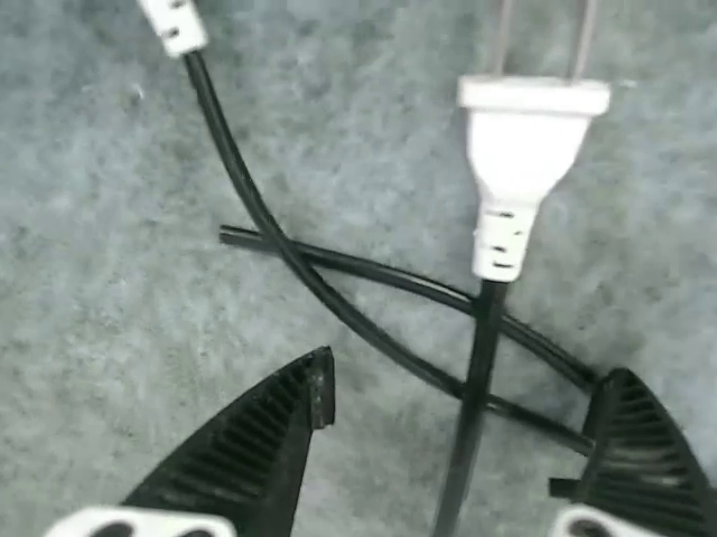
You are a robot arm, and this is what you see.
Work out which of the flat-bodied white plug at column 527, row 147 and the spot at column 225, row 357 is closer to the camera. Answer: flat-bodied white plug at column 527, row 147
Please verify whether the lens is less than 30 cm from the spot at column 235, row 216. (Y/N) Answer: Y.
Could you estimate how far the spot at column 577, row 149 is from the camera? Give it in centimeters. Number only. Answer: 10.6
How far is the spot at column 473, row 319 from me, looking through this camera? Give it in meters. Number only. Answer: 0.133
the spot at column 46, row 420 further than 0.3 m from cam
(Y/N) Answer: N.
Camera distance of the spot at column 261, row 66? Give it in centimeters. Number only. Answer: 11.0
